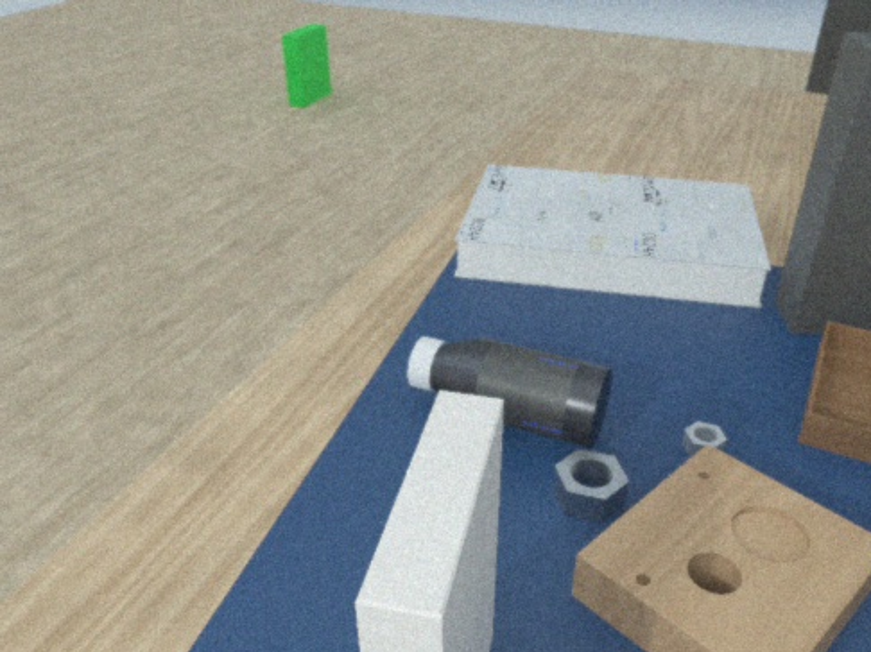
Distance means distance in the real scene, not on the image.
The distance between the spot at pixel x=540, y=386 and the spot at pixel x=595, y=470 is 5.2 cm.
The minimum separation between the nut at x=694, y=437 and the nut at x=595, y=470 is 5.0 cm.
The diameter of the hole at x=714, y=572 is 2.2 cm.
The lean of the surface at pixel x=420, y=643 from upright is 0°.
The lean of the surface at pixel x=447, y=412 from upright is 90°.
